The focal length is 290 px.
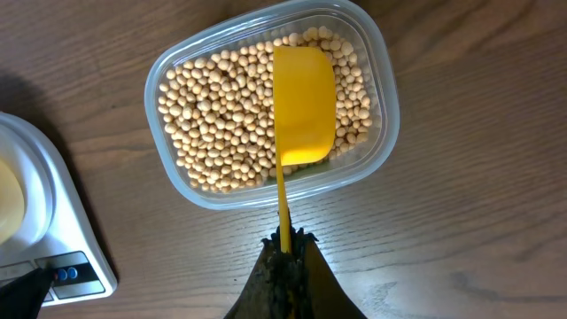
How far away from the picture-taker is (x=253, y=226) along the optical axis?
27.9 centimetres

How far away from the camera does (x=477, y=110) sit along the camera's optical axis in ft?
0.742

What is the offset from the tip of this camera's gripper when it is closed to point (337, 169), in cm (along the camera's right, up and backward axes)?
(3.7, 2.7, -9.3)

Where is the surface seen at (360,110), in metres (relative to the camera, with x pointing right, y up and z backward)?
(0.056, 0.033, -0.201)

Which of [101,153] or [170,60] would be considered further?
[101,153]

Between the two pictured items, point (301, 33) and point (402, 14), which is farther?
point (402, 14)

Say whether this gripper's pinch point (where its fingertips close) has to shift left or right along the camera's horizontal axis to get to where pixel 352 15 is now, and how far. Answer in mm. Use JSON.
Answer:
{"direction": "right", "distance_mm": 42}

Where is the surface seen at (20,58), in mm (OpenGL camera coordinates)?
(-260, 100, -285)

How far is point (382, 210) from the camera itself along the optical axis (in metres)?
0.255

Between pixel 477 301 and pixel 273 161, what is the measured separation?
0.744ft

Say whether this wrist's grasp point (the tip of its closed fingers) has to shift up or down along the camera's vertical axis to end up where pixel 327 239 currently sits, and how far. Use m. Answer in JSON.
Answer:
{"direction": "down", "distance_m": 0.042}

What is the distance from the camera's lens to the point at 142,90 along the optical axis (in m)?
0.271

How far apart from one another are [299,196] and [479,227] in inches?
6.56

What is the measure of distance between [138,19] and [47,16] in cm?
9.5

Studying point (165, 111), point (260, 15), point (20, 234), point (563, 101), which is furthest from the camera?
point (20, 234)

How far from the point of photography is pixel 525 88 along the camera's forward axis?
0.218 meters

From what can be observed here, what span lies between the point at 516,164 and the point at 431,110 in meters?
0.080

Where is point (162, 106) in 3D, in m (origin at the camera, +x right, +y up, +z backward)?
(-0.080, 0.035, -0.194)

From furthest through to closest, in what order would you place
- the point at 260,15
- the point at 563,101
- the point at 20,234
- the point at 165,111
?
the point at 20,234, the point at 563,101, the point at 165,111, the point at 260,15

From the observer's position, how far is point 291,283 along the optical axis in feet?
0.229

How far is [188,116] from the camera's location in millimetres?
192

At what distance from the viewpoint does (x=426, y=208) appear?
24.7cm

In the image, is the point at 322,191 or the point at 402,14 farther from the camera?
the point at 402,14

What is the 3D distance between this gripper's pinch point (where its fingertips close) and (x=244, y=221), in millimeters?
190

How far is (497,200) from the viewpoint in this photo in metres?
0.236

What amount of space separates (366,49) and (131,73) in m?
0.216

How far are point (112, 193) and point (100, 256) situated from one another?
70 mm
